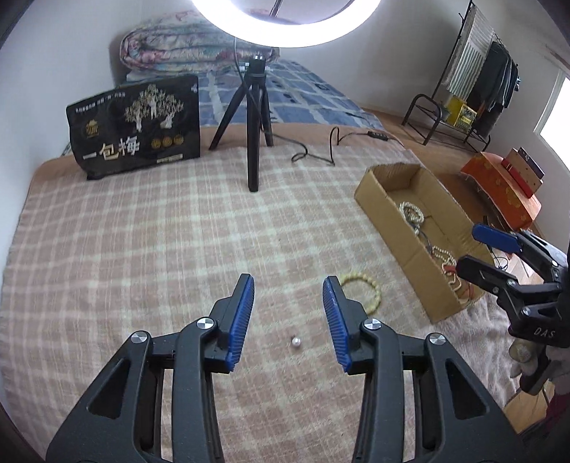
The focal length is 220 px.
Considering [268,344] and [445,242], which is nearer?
[268,344]

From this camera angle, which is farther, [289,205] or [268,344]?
[289,205]

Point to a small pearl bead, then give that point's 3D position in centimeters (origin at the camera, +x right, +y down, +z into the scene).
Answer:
[295, 342], at (1.1, 11.3, 20.8)

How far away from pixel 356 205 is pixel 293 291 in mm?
189

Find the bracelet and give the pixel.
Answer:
(376, 290)

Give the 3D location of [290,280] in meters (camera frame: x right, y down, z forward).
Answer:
(0.006, 0.056, 0.255)

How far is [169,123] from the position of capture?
0.950 ft

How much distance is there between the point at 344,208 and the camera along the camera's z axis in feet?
1.14

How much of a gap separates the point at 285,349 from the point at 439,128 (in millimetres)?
2695

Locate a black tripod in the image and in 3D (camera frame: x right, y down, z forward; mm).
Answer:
[255,140], at (-44, -133, 307)

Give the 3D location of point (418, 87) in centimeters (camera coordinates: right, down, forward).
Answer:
(129.9, -138.6, 155.6)

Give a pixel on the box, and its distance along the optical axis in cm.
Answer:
(399, 242), 28.6 cm

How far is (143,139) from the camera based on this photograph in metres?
0.28

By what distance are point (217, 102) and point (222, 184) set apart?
38.2cm

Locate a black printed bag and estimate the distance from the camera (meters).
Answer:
(136, 129), 0.268 meters

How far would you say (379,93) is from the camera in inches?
62.17

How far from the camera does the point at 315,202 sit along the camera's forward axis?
34.0 centimetres

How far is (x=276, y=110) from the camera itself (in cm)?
57.0

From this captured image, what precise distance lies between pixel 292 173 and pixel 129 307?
315 mm

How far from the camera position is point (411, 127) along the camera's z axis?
1695 millimetres

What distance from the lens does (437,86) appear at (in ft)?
3.94

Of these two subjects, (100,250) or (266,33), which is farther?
(100,250)
